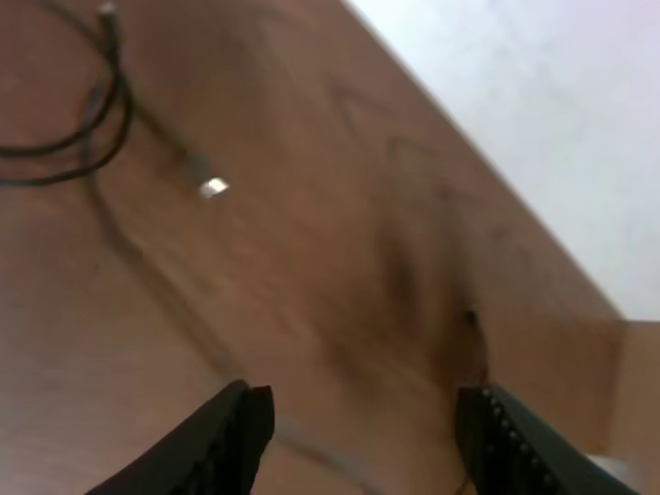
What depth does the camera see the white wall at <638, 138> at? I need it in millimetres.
Roughly 505 mm from the viewpoint.
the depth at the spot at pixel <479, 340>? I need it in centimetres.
I'd say 61.9 cm.
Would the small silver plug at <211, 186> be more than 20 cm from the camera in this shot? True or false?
True.
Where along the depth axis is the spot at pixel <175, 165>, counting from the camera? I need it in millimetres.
Its depth is about 374 mm.
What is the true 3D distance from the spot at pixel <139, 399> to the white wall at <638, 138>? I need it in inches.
Somewhere around 23.3 in.
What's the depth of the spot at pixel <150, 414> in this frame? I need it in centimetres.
About 35.4 cm.
